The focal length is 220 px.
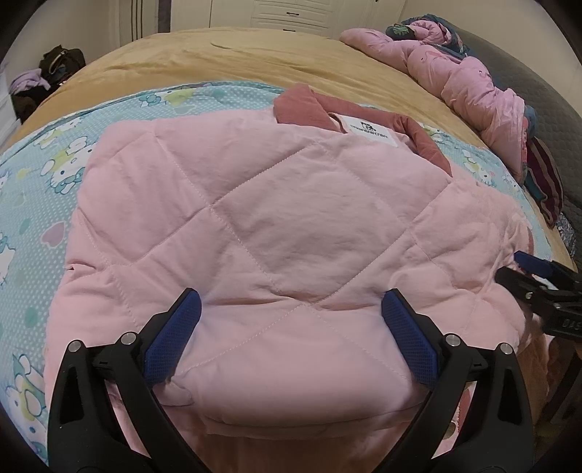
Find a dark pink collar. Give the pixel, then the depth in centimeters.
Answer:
[312, 106], 20.3 centimeters

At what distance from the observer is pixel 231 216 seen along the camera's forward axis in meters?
0.11

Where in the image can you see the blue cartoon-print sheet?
[39,203]

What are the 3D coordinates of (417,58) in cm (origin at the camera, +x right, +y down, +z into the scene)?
(61.0, -83.5, 70.2)

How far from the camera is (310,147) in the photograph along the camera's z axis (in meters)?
0.13

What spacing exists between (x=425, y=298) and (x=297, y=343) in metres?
0.07

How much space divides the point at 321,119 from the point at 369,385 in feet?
0.69

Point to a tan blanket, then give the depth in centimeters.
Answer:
[254, 61], 39.6 centimeters

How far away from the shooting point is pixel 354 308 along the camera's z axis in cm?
10.3

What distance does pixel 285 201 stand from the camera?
4.43 inches

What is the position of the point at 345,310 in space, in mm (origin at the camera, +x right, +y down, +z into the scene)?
(26, 38, 102)

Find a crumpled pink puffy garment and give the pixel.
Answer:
(465, 80)

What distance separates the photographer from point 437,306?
0.10 metres

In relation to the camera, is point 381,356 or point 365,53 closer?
point 381,356

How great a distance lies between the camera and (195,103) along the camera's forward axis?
248mm

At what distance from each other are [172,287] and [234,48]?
700 mm

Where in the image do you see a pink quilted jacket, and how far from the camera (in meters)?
(276,226), 0.109 meters

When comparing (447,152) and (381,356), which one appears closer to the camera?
(381,356)

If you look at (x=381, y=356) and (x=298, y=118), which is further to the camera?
(x=298, y=118)

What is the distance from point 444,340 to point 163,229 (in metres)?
0.14

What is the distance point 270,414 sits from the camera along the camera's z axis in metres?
0.06

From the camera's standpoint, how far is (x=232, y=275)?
10.3 centimetres
